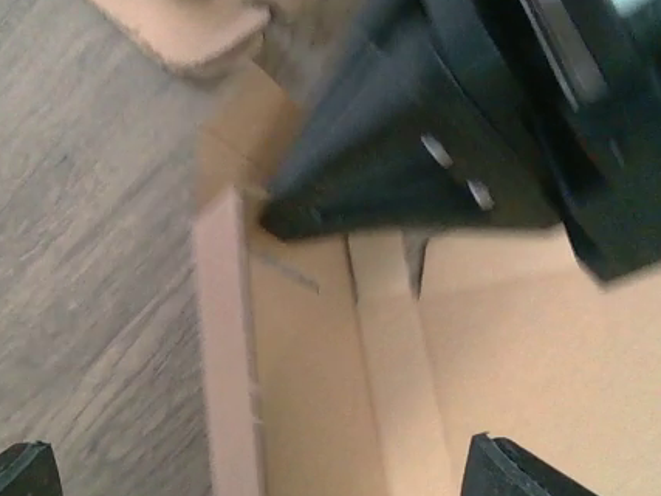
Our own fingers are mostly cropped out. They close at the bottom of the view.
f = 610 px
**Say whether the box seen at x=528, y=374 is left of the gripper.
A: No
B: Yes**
A

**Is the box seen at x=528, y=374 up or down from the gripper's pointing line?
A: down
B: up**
A

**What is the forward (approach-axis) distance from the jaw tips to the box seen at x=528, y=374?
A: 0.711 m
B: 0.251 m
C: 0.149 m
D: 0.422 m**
C

